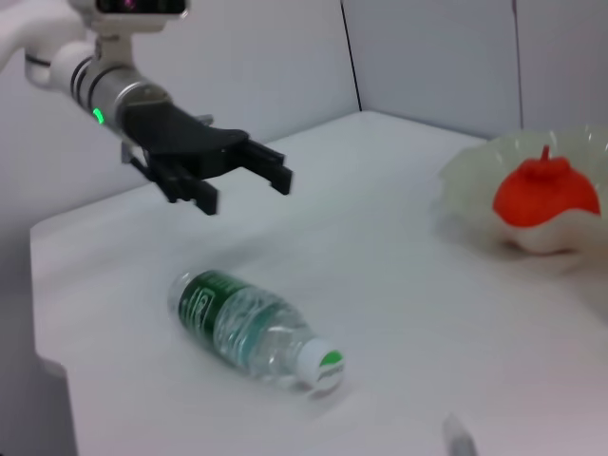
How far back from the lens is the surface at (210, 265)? Approximately 63.5 centimetres.
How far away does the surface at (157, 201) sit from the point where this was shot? I'd estimate 86.4 centimetres.
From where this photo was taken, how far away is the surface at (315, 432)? The surface at (315, 432) sits about 37.9 centimetres away.
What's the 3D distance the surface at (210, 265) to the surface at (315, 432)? I'd say 29.6 centimetres.
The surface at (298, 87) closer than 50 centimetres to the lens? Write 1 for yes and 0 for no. 0
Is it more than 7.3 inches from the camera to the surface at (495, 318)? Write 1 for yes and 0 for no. 1
